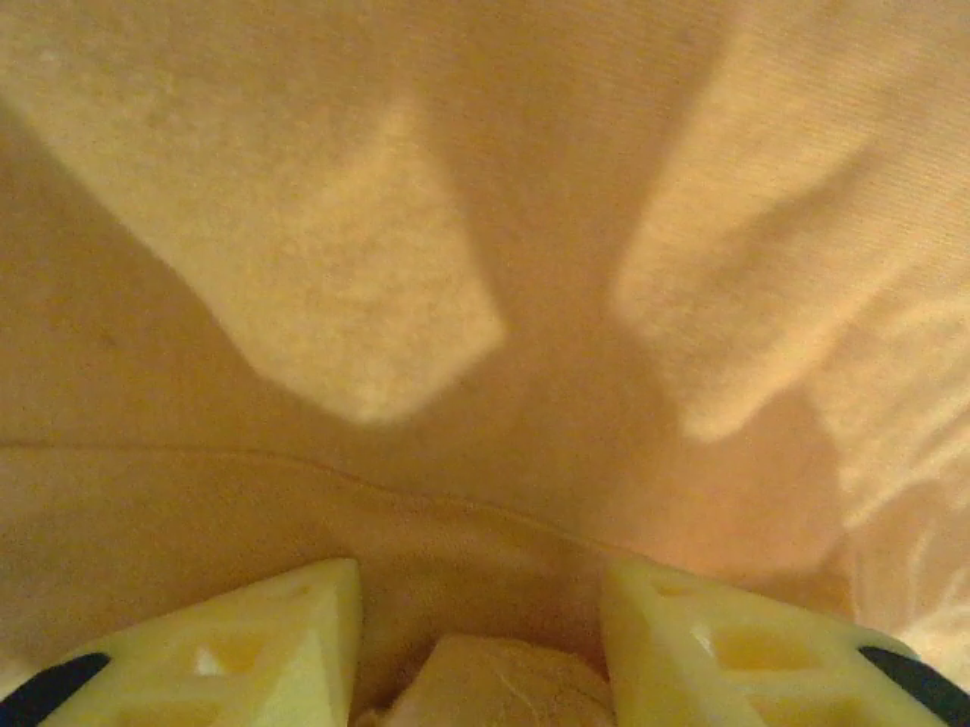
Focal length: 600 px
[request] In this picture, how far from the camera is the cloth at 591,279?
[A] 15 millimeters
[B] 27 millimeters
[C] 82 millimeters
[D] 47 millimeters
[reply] C
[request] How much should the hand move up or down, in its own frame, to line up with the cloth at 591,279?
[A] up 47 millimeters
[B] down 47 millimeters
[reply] A
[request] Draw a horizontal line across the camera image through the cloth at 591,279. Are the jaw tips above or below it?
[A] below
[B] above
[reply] A
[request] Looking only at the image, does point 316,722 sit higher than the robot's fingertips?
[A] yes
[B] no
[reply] B
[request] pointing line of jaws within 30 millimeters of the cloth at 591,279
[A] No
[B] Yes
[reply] A
